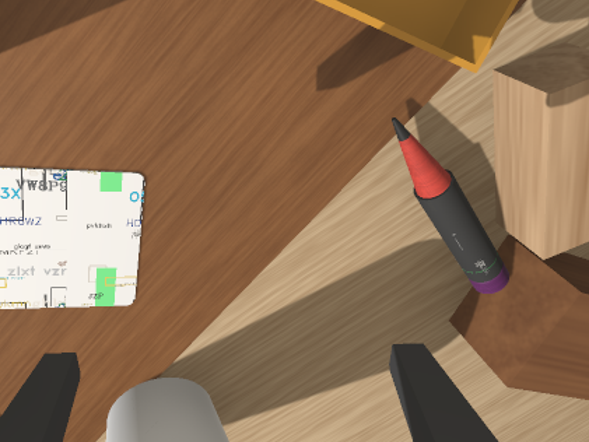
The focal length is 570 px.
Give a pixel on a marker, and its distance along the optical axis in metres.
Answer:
(452, 216), 0.217 metres

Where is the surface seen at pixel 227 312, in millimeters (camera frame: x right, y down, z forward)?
(-27, 37, 228)

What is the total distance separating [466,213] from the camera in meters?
0.220

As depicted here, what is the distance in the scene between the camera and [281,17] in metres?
0.174

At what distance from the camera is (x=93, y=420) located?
229 mm

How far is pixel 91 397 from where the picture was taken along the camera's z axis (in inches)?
8.78

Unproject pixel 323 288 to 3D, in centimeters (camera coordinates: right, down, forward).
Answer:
(1.2, 2.8, 23.8)

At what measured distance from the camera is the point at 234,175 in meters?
0.195

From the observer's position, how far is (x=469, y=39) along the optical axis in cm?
18.4

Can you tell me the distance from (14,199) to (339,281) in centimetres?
13.0

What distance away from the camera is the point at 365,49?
18.9cm

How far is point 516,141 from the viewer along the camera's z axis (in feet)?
0.707

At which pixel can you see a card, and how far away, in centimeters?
(38, 239), 18.1 centimeters

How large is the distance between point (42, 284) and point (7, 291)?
0.012 meters

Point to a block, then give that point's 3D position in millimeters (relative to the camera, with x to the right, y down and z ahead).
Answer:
[558, 146], at (88, -25, 201)
